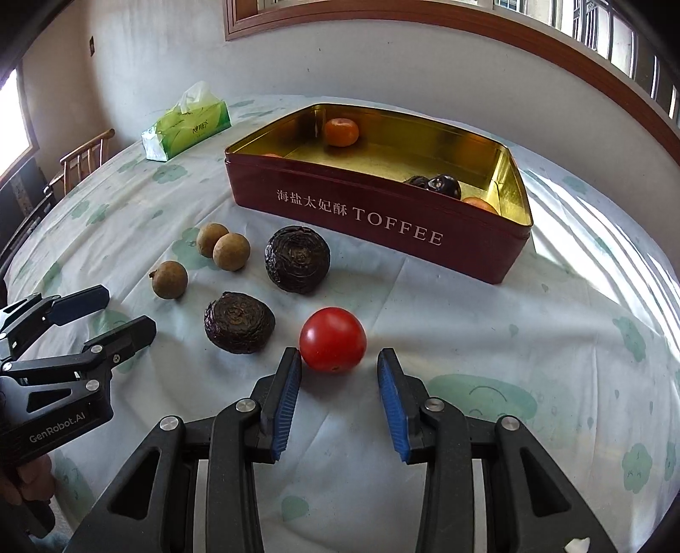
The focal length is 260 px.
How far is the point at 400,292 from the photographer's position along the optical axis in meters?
0.15

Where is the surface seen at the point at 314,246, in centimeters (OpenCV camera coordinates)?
(-1.4, -2.4, 14.5)

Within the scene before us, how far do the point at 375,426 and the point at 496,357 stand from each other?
79 millimetres

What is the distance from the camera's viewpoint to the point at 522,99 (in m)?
0.35

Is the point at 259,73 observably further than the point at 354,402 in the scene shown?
Yes

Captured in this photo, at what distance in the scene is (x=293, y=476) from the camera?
9.3cm

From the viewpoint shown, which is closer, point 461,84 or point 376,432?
point 376,432

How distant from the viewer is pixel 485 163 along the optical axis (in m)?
0.24

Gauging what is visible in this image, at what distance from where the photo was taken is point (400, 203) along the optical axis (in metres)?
0.15

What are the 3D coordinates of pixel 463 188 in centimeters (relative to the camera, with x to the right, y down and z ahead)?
(12.8, -10.5, 23.6)

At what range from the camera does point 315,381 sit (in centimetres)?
12.2

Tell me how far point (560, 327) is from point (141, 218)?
0.39m

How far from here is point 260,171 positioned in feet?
0.57

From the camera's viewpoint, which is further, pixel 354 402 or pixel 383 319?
pixel 383 319

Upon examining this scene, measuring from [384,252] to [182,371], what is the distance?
0.15 m

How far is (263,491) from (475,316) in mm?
149

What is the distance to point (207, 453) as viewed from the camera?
0.06 m
